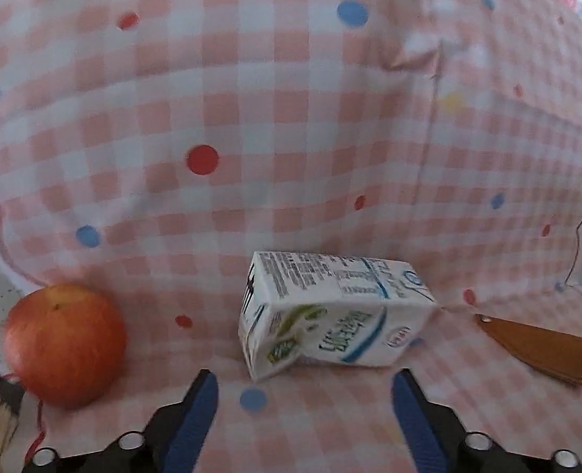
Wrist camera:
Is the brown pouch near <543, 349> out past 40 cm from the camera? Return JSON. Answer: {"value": false}
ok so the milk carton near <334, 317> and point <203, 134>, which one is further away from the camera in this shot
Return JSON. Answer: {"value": "milk carton near <334, 317>"}
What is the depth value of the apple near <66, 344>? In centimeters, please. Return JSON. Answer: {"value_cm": 13.7}
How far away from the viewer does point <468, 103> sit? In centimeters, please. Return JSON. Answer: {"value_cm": 17.7}
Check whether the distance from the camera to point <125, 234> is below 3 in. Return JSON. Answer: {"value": false}
